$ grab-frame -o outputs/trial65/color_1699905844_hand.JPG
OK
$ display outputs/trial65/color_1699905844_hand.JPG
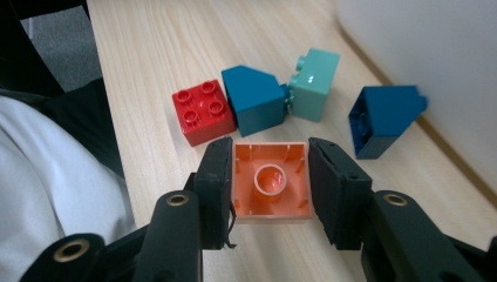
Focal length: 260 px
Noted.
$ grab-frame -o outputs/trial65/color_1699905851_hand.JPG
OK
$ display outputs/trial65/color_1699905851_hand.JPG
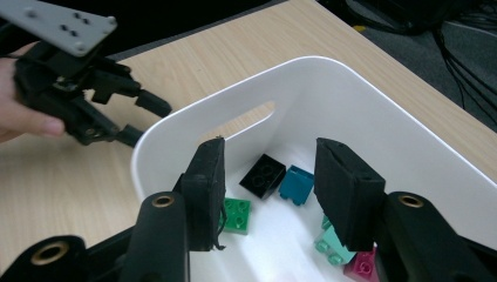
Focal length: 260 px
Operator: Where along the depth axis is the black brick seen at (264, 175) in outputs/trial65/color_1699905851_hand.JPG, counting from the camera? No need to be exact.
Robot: Approx. 28 centimetres.
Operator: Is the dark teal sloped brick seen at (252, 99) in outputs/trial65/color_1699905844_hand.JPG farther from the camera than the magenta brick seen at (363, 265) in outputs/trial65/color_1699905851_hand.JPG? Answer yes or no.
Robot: No.
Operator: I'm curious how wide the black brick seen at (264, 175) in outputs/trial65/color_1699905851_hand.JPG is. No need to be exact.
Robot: Approx. 4 centimetres.
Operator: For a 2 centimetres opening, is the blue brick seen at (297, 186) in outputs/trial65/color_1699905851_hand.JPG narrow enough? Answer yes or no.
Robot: No.
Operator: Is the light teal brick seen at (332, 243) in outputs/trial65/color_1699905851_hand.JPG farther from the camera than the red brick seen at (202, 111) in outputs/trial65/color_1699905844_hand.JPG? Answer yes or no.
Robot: Yes.
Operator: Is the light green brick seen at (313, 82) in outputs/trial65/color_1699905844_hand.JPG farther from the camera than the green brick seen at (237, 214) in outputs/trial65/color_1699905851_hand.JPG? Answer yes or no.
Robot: No.
